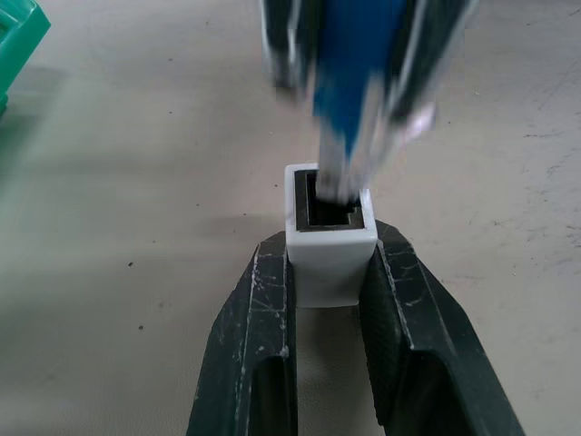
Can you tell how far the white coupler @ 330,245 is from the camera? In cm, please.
7.3 cm.

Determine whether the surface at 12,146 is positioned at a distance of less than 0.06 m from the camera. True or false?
False.

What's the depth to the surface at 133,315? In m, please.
0.092 m.

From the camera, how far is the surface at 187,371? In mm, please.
84 mm.

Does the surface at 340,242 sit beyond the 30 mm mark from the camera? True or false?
True.

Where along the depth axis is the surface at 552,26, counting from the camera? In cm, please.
15.7 cm.

